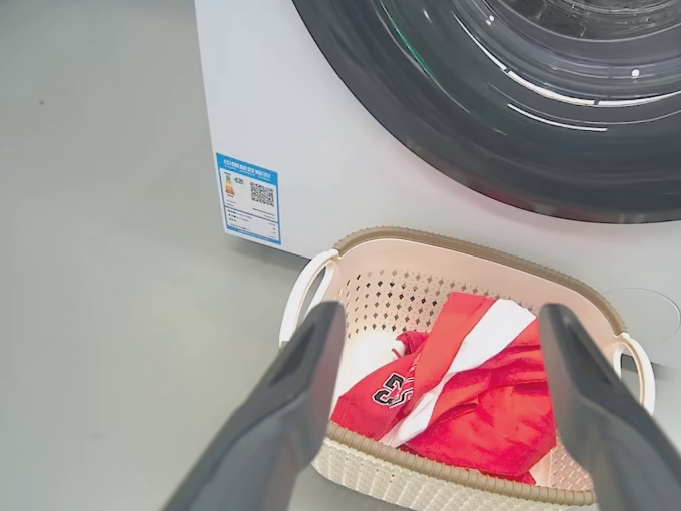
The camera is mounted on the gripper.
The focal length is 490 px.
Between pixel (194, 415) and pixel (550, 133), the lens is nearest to pixel (550, 133).
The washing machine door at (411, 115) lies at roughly 40.0 centimeters from the camera.
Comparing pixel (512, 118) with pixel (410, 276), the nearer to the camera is pixel (512, 118).
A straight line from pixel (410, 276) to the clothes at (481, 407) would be 14.0 centimeters long.
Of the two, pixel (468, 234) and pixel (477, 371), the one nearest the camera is pixel (477, 371).
